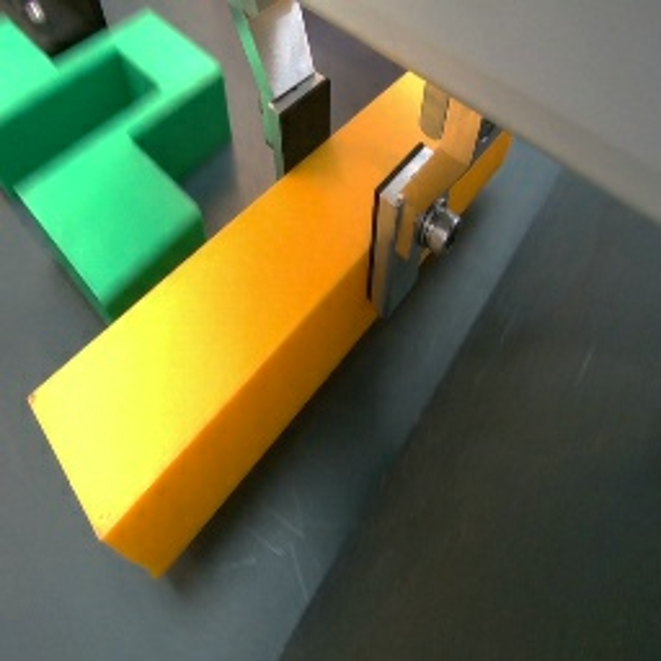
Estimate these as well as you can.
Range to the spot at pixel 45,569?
0.131 meters

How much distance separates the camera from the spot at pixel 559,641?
0.075 meters

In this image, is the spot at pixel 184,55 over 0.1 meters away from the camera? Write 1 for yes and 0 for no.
1

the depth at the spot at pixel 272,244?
0.120 meters

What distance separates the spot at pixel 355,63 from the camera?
0.255 meters

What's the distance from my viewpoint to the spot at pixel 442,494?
0.115 meters

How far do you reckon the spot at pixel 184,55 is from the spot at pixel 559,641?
0.226 meters

